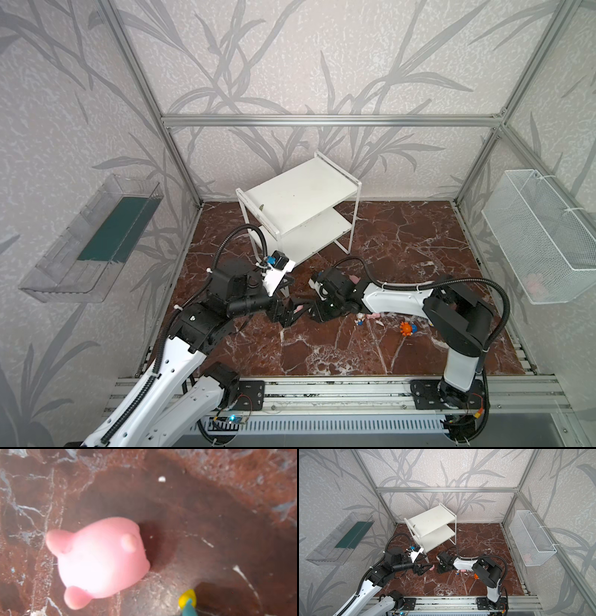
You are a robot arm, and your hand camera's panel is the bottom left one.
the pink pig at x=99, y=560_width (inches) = 1.2
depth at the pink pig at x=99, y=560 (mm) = 90
